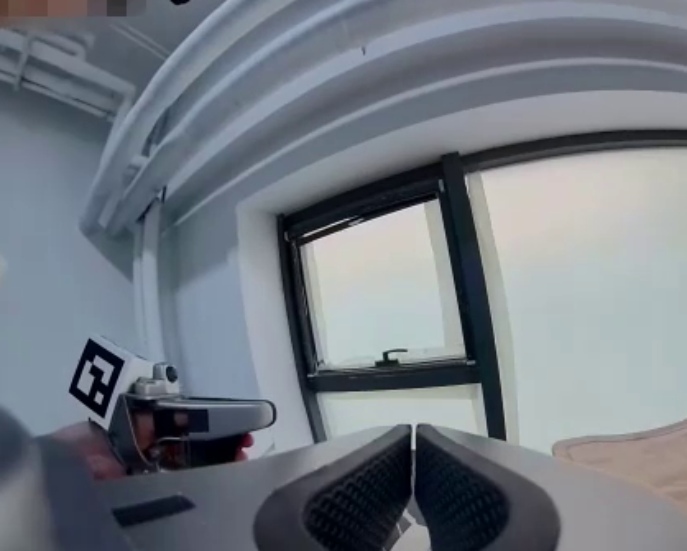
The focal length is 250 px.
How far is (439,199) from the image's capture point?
968mm

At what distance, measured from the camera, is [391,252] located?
1130mm

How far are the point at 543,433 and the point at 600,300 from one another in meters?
0.623

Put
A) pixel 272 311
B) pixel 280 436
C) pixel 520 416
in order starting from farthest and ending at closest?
pixel 272 311 → pixel 280 436 → pixel 520 416

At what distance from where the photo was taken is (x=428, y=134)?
31.74 inches

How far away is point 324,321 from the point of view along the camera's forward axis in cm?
132.6

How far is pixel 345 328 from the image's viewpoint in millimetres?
1249

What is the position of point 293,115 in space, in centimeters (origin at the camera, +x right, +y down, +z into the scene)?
(-23.3, -65.6, 99.5)

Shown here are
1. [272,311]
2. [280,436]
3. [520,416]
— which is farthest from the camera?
[272,311]

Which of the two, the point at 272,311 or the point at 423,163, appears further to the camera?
the point at 272,311

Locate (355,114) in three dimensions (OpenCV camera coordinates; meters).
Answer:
(0.019, -0.611, 0.893)

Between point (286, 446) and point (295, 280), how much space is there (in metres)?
0.816

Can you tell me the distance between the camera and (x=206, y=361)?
4.253 feet

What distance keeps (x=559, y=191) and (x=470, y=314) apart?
65.3 cm

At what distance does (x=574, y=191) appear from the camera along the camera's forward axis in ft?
2.366

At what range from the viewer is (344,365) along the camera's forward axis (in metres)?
1.234

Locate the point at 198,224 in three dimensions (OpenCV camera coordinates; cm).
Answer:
(-83.7, -29.8, 142.2)

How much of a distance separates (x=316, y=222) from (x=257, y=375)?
76.6cm

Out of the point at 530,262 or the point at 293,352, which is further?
the point at 293,352

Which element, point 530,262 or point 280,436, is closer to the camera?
point 530,262

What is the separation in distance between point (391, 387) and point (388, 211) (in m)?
0.787

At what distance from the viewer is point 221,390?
120.7 cm

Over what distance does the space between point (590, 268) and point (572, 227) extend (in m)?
0.185
